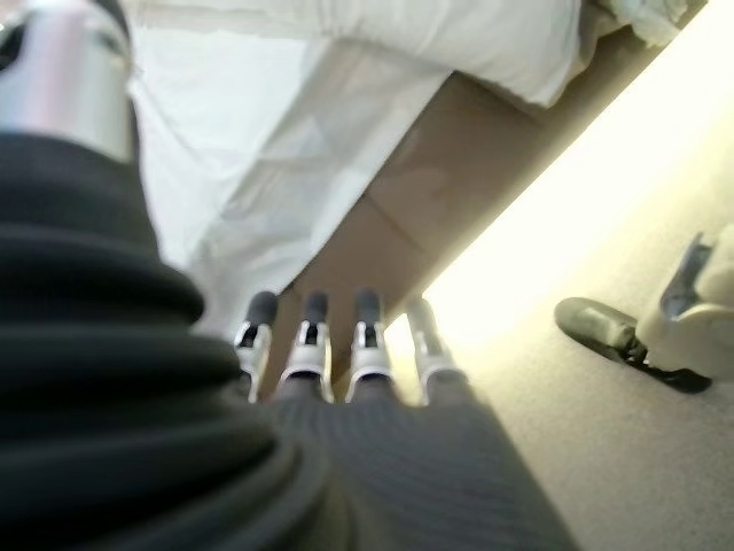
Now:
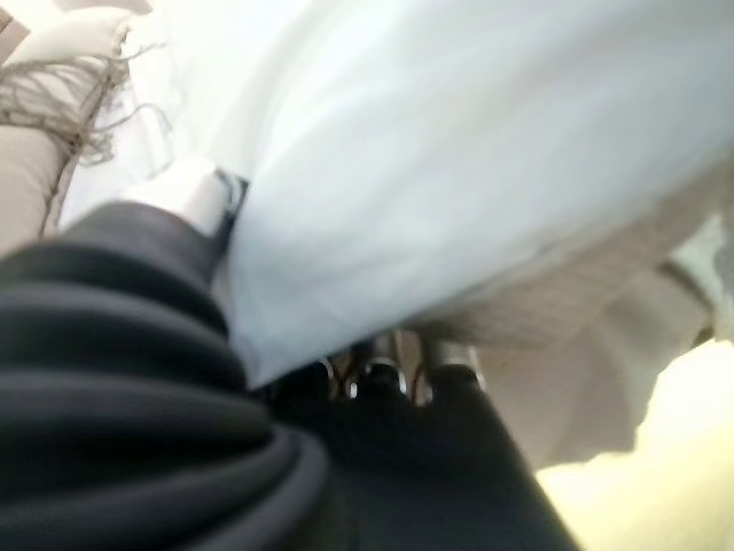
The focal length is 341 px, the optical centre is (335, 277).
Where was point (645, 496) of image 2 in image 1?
[668, 231]
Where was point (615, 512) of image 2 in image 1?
[640, 255]
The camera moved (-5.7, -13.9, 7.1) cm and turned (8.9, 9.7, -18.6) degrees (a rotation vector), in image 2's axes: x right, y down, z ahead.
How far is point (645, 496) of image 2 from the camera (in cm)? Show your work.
Match in image 1: (668, 231)
Lens distortion: too large to triangulate
Estimated depth: about 42.4 cm
